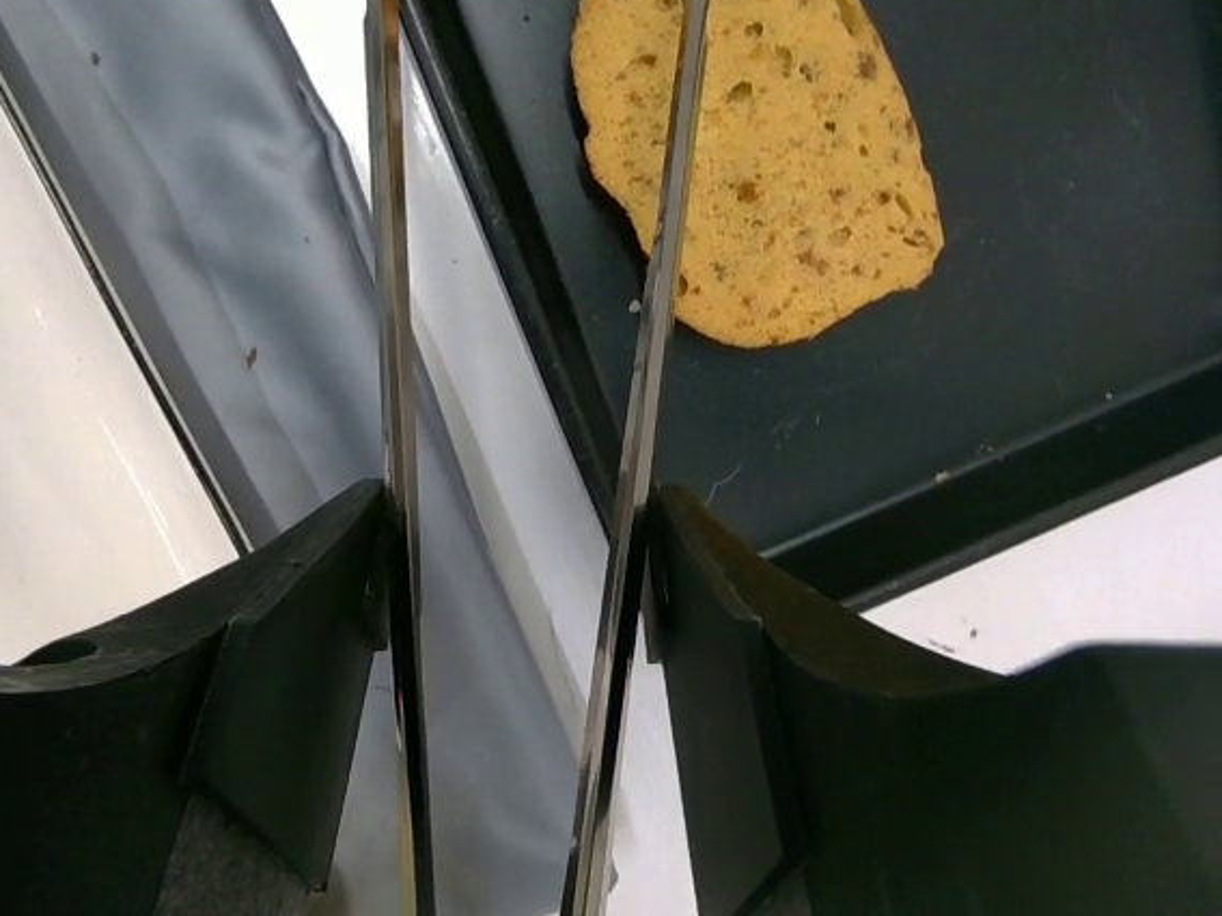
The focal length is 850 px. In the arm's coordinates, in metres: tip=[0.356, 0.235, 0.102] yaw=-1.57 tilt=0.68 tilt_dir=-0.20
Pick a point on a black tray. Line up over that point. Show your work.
Black tray: pixel (1018, 393)
Where the gripper would land: (482, 397)
Gap right in the picture ≈ 0.163 m
Gap up in the picture ≈ -0.003 m
Picture right, in the arm's axes = (cos(yaw), sin(yaw)) = (cos(-1.57), sin(-1.57)) = (0.001, -1.000)
Picture up, in the arm's axes = (-sin(yaw), cos(yaw)) = (1.000, 0.001)
Move = gap right * picture right + gap up * picture up = 0.163 * (0.001, -1.000) + (-0.003) * (1.000, 0.001) = (-0.003, -0.163) m
Goal = tip + move = (0.356, 0.235) + (-0.003, -0.163) = (0.353, 0.072) m
Length of the move = sqrt((-0.003)^2 + (-0.163)^2) = 0.163 m
Lined up already (within 0.02 m)? 0.163 >= 0.02, so no
